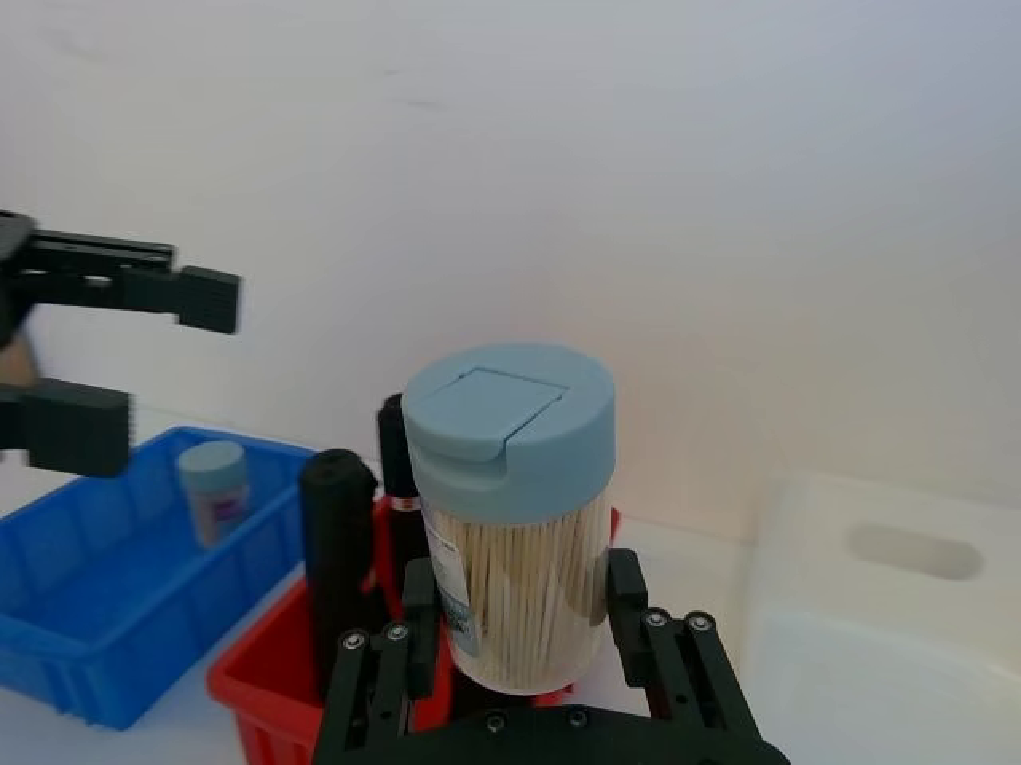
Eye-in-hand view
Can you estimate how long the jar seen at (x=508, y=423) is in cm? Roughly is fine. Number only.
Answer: 8
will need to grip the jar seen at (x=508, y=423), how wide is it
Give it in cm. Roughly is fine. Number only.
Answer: 4
